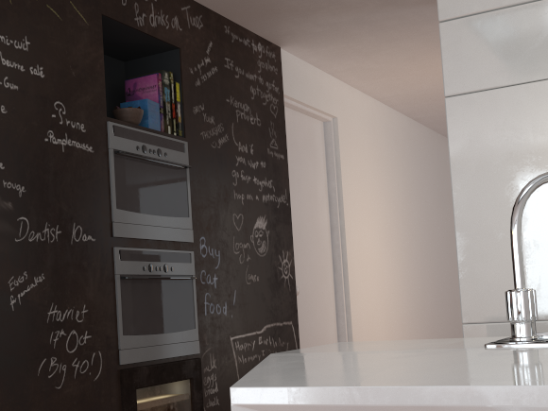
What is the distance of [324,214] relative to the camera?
5.46m

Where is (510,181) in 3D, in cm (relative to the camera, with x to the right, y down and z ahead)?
(91, -9, 331)

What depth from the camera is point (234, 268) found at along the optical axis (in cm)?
412

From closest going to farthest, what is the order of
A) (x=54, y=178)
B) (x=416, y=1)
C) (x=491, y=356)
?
1. (x=491, y=356)
2. (x=54, y=178)
3. (x=416, y=1)

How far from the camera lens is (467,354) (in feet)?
5.94

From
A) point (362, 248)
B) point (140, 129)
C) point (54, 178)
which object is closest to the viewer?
point (54, 178)

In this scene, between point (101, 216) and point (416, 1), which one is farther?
point (416, 1)

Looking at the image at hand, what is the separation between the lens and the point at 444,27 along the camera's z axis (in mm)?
3484

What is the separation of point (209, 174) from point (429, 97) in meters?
2.88

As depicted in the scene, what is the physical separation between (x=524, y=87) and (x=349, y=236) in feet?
7.80

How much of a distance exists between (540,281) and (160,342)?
1.53 m

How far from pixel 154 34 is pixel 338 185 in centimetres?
216

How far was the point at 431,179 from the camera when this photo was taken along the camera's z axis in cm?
744

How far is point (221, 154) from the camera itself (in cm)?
413

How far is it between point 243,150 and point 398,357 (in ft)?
8.52

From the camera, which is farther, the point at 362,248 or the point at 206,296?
the point at 362,248

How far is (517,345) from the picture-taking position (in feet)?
6.15

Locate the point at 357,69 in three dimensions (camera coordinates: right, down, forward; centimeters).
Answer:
(53, -87, 548)

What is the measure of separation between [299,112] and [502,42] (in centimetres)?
204

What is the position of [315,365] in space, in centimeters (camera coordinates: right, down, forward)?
(9, 35, 185)

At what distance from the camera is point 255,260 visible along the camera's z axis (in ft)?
14.2

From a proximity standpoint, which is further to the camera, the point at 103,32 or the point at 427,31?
the point at 427,31

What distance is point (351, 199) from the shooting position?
223 inches
